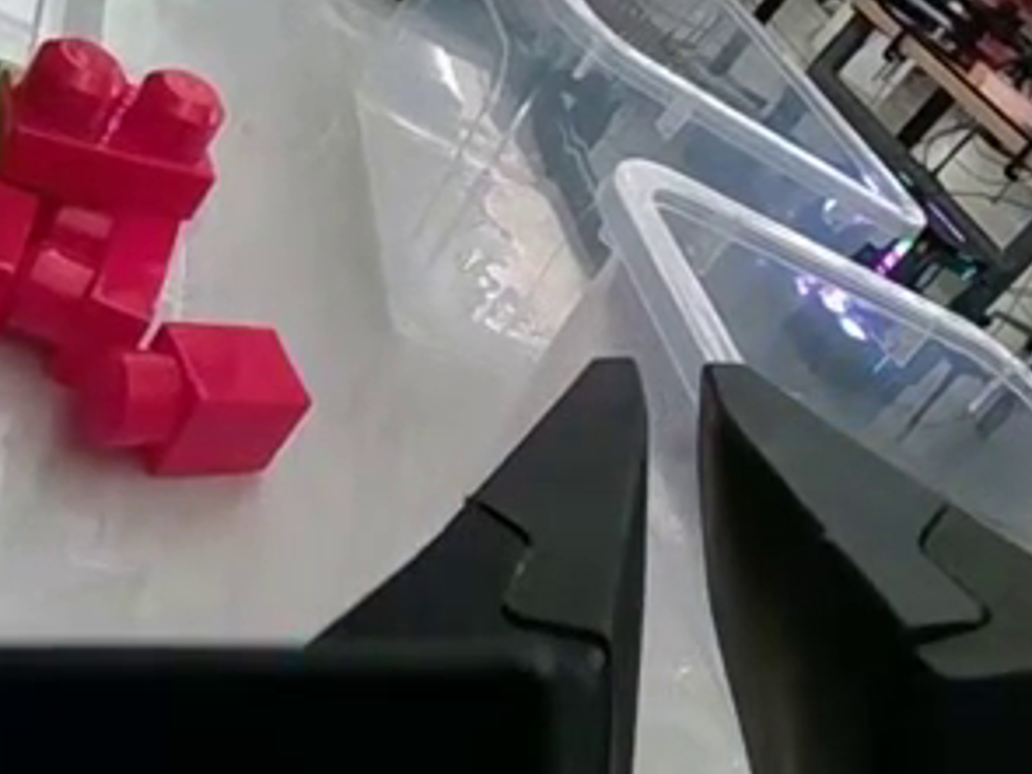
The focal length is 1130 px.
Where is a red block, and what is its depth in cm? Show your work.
Position in the image: (194, 401)
Edges: (75, 401), (309, 401)
Size in pixels = 309 − 75 = 234 px
Actual size ≈ 6.4 cm
Depth = focal length × actual size / size in pixels = 1130 × 6.4 / 234 = 30.9 cm
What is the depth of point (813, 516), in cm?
7.2
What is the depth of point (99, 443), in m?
0.30
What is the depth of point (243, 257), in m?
0.43
